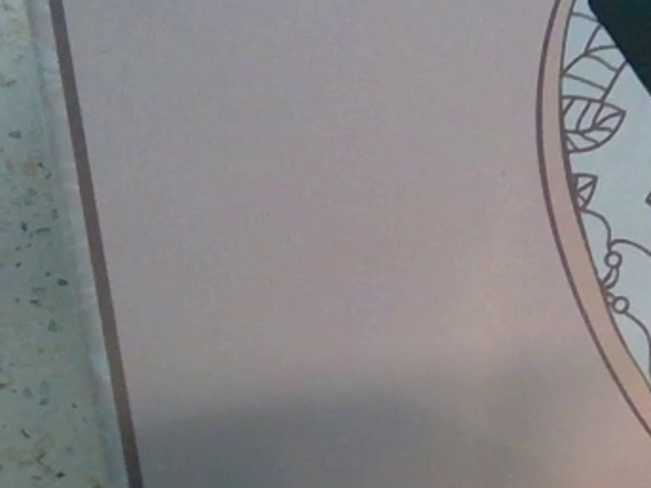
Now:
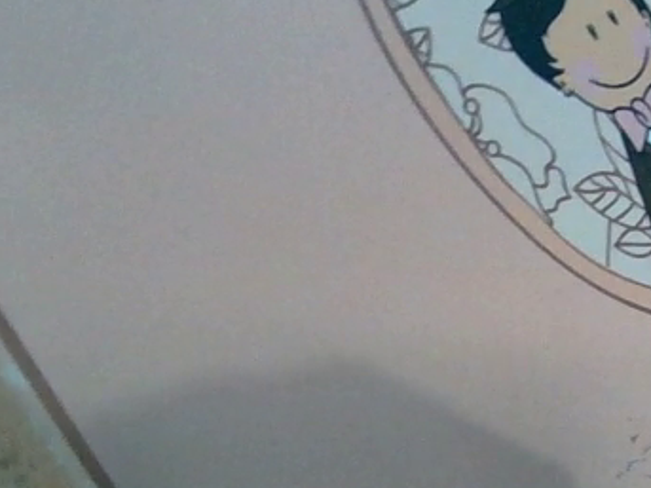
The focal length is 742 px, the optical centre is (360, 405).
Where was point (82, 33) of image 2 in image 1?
out of view
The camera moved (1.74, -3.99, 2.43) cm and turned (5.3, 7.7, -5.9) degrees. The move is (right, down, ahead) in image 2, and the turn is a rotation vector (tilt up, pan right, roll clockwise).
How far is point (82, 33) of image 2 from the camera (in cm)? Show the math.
In image 1: out of view, so can't triangulate
Depth ≈ 8.4 cm
